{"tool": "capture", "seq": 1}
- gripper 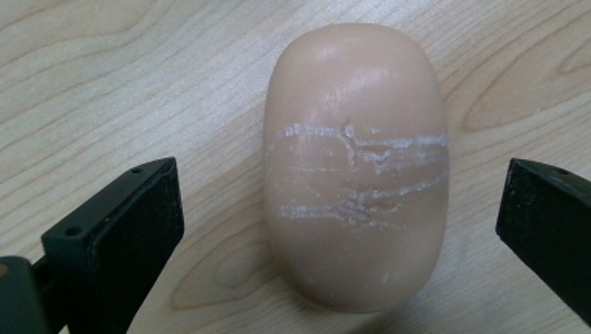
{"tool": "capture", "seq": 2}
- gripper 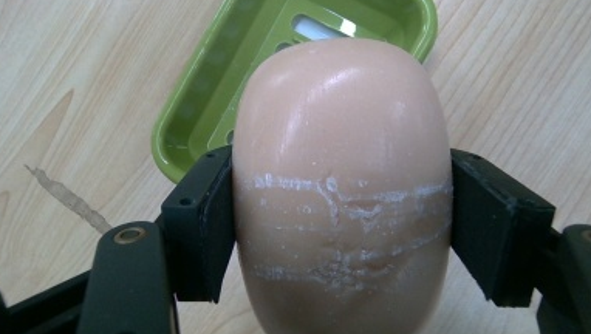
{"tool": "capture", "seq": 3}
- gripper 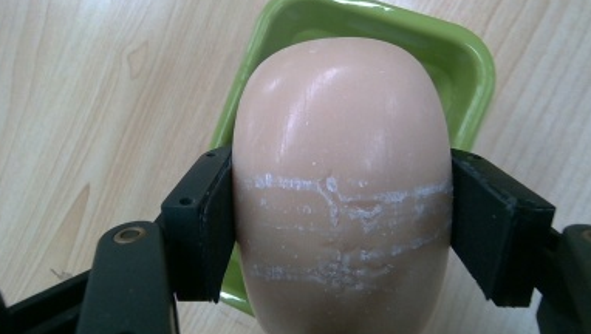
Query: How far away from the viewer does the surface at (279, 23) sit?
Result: 13.8 cm
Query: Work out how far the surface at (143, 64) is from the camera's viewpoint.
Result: 18.4 cm
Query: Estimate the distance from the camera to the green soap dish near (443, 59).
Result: 13.0 cm
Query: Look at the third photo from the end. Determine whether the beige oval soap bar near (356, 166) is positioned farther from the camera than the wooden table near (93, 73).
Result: no
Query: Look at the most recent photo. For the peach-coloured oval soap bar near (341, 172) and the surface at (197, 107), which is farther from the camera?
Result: the surface at (197, 107)
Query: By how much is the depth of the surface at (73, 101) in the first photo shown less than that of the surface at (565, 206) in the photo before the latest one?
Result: 4.1 cm
